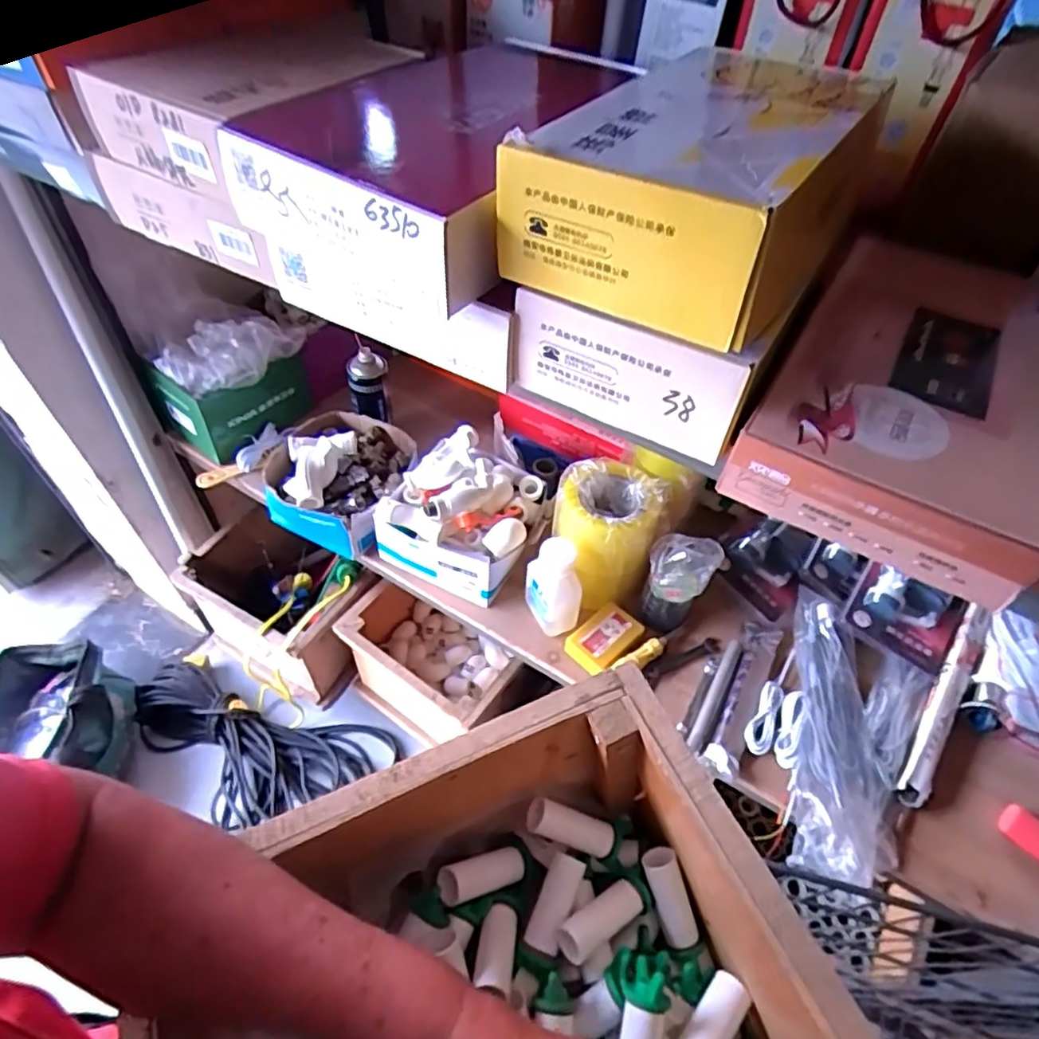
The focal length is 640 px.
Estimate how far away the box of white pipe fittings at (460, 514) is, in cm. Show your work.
Opposite edges: (501, 421), (408, 571)
Physical size: about 25.6 cm
Size in pixels = sqrt((501 - 408)^2 + (571 - 421)^2) = 176 px
Distance from the camera = focal length * physical size / size in pixels = 640 * 25.6 / 176 = 93.1 cm
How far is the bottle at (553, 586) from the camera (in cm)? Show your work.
Opposite edges: (553, 536), (553, 637)
Physical size: about 13.5 cm
Size in pixels = 637 - 536 = 101 px
Distance from the camera = focal length * physical size / size in pixels = 640 * 13.5 / 101 = 85.5 cm
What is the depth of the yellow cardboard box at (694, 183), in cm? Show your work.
Opposite edges: (496, 180), (867, 180)
Physical size: about 25.5 cm
Size in pixels = 867 - 496 = 371 px
Distance from the camera = focal length * physical size / size in pixels = 640 * 25.5 / 371 = 44.0 cm
